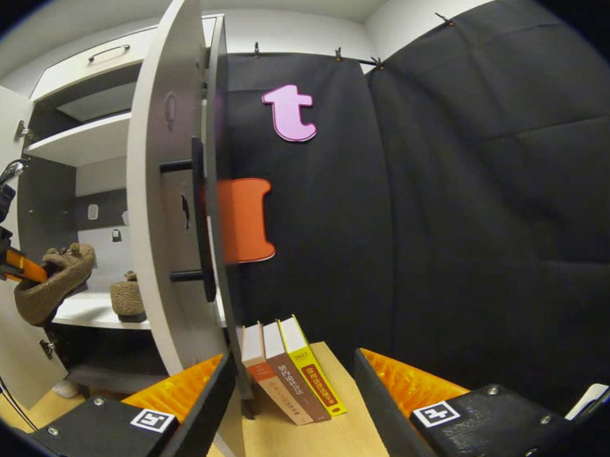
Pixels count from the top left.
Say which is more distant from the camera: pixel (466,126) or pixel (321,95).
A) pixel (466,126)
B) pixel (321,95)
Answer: B
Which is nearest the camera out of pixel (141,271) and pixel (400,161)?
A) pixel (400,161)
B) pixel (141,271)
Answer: B
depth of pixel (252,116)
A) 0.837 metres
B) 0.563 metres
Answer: A
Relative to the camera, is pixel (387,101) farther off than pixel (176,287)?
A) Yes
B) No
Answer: A
